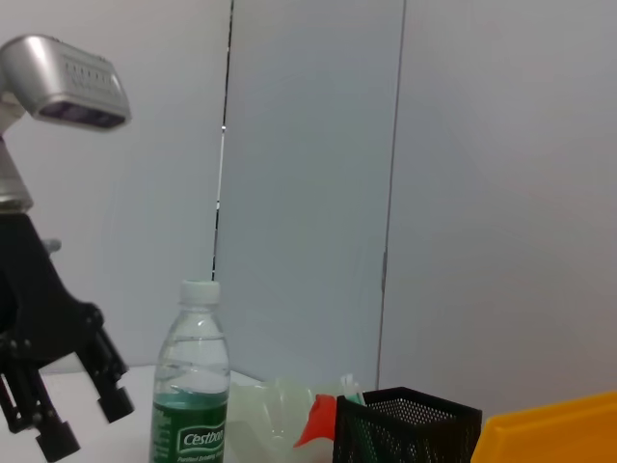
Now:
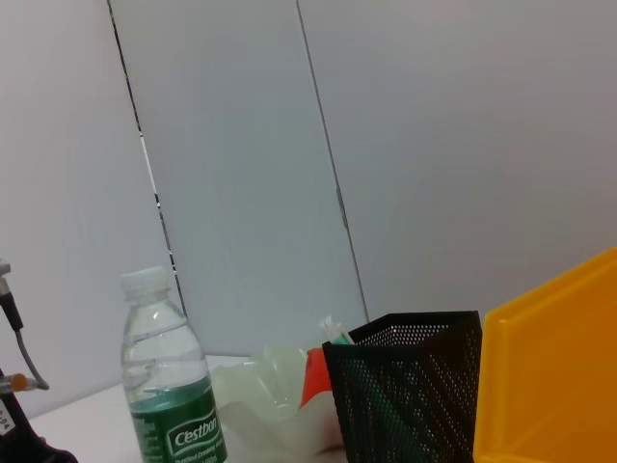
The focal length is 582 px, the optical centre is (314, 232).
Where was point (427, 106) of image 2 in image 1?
[488, 207]
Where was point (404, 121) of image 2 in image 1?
[464, 212]
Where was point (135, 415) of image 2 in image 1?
[156, 405]
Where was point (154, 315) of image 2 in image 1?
[199, 323]
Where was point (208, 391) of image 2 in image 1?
[224, 404]
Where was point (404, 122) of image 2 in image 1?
[463, 213]
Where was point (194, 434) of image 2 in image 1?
[201, 439]
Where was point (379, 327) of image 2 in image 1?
[390, 396]
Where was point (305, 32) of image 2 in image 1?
[397, 107]
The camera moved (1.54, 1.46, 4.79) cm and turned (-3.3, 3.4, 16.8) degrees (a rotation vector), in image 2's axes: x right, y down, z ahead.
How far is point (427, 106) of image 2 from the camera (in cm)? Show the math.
Same point in image 1: (488, 207)
Lens distortion: small
Without the rotation = (488, 207) rotated by (3.3, -3.4, -16.8) degrees = (433, 130)
Parallax in y = 130 - 106 = 24 px
Pixels from centre = 130 - 232 = -102 px
Depth = (focal length * move down - pixels from centre * move ahead) / parallax = (582 * 1.46 - (-102) * 4.79) / 24 = (849.72 - (-488.58)) / 24 = 1338.3 / 24 = 55.8 cm
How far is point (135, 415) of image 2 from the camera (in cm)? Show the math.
Same point in image 1: (156, 405)
Lens distortion: small
Without the rotation = (156, 405) rotated by (3.3, -3.4, -16.8) degrees = (174, 415)
Parallax in x = 174 - 135 = 39 px
Pixels from centre = 174 - 314 = -140 px
Depth = (focal length * move right - pixels from centre * move ahead) / parallax = (582 * 1.54 - (-140) * 4.79) / 39 = (896.28 - (-670.6)) / 39 = 1566.88 / 39 = 40.2 cm
